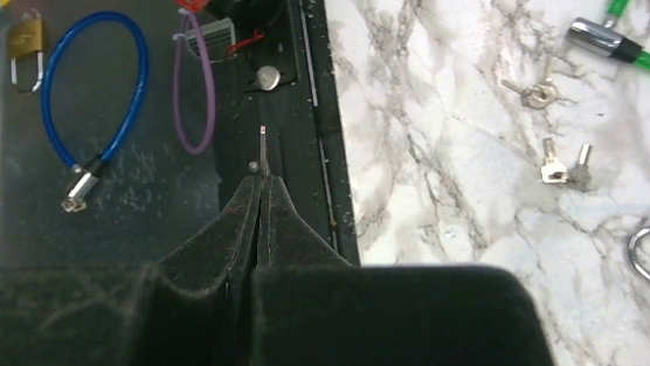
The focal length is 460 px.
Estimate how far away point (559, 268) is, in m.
0.390
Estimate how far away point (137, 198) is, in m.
0.561
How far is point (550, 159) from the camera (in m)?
0.407
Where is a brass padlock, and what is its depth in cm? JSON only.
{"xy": [27, 36], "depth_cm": 67.5}
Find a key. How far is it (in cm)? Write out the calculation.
Position in the image: (554, 173)
Edges: (554, 144), (554, 183)
Apparent size = 183 − 144 = 39 px
Actual size ≈ 3.5 cm
Distance = focal length × actual size / apparent size = 460 × 3.5 / 39 = 41.3 cm
